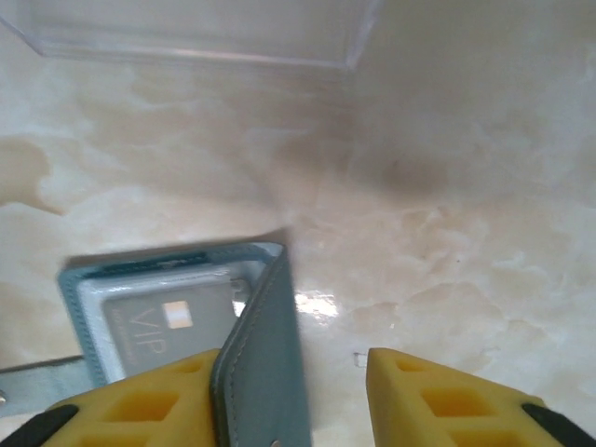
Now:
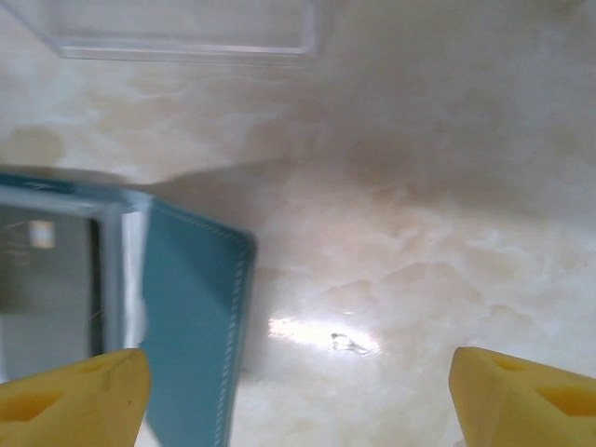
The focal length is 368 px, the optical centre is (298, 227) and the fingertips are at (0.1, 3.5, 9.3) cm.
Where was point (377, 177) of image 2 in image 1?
[410, 200]
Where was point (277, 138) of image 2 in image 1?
[307, 157]
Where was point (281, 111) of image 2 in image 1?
[312, 127]
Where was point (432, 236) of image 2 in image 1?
[460, 257]
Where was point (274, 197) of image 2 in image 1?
[300, 221]
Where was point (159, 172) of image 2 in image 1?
[170, 193]
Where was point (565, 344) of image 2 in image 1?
[570, 351]
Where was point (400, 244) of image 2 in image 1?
[428, 266]
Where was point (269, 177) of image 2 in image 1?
[296, 199]
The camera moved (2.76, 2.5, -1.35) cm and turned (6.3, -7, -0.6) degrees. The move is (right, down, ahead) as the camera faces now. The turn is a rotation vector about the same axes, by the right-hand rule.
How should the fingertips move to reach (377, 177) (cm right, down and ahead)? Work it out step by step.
Match in image 1: (410, 200)
Lens distortion: small
Corrected for the turn = (410, 200) rotated by (-6.3, 7, 0.6) degrees = (461, 242)
Disparity in x = 461 − 377 = 84 px
Pixels from centre = 461 − 298 = 163 px
Depth = (focal length × move right − pixels from centre × move ahead) ÷ disparity = (368 × 2.76 − 163 × (-1.35)) ÷ 84 = (1015.68 − (-220.05)) ÷ 84 = 1235.73 ÷ 84 = 14.7 cm
Right of the camera = (x − centre x) × depth ÷ focal length = (377 − 298) × 14.7 ÷ 368 = 3.2 cm
Down from the camera = (y − centre y) × depth ÷ focal length = (177 − 227) × 14.7 ÷ 368 = -2.0 cm
Offset = (right, down, depth) − fingertips = (3.2, -2.0, 14.7) − (0.1, 3.5, 9.3) = (3.1, -5.5, 5.4) cm
Between the fingers? no
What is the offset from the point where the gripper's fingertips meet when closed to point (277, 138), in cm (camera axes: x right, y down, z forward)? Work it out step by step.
Match in image 1: (307, 157)
Lens distortion: small
Corrected for the turn = (307, 157) rotated by (-6.3, 7, 0.6) degrees = (352, 198)
Disparity in x = 352 − 277 = 75 px
Pixels from centre = 352 − 298 = 54 px
Depth = (focal length × move right − pixels from centre × move ahead) ÷ disparity = (368 × 2.76 − 54 × (-1.35)) ÷ 75 = (1015.68 − (-72.9)) ÷ 75 = 1088.58 ÷ 75 = 14.5 cm
Right of the camera = (x − centre x) × depth ÷ focal length = (277 − 298) × 14.5 ÷ 368 = -0.8 cm
Down from the camera = (y − centre y) × depth ÷ focal length = (138 − 227) × 14.5 ÷ 368 = -3.5 cm
Offset = (right, down, depth) − fingertips = (-0.8, -3.5, 14.5) − (0.1, 3.5, 9.3) = (-0.9, -7.0, 5.2) cm
Between the fingers? no
